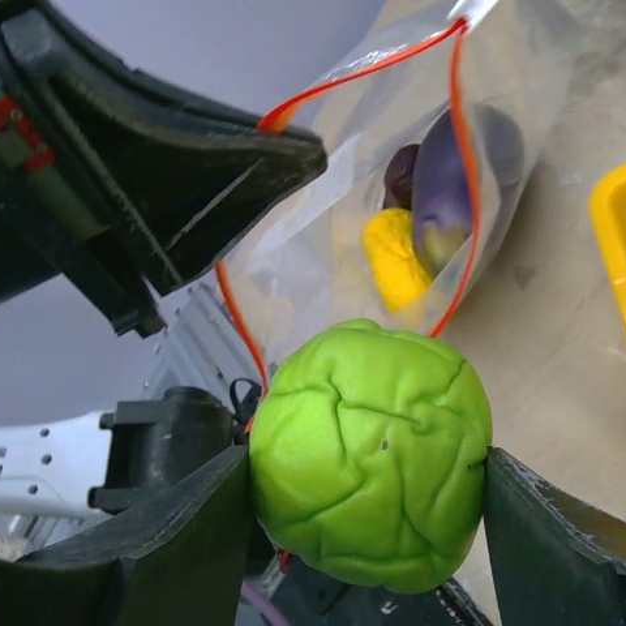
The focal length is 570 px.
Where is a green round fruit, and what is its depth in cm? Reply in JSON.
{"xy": [369, 440], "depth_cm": 11.7}
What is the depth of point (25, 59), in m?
0.13
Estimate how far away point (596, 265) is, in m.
0.35
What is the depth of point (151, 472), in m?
0.34
